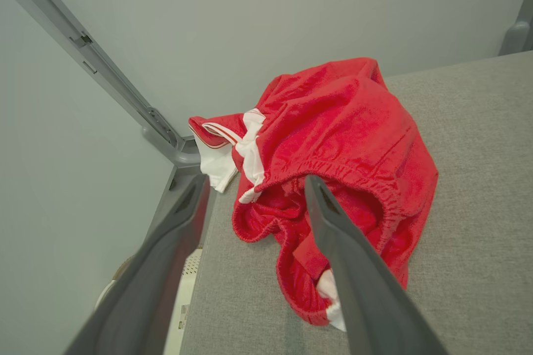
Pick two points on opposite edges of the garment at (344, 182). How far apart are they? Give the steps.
Actual span ~ 18.2 cm
Edge pixels: (240, 239), (423, 141)
Span in the image = sqrt((423 - 240)**2 + (239 - 141)**2) = 208 px
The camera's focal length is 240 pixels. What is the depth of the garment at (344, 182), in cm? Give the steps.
Distance = focal length * actual span / span in the image = 240 * 18.2 / 208 = 21.0 cm
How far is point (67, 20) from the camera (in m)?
0.583
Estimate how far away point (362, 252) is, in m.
0.070
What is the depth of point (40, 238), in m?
0.462
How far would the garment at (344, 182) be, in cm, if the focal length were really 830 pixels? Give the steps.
Distance = focal length * actual span / span in the image = 830 * 18.2 / 208 = 72.6 cm
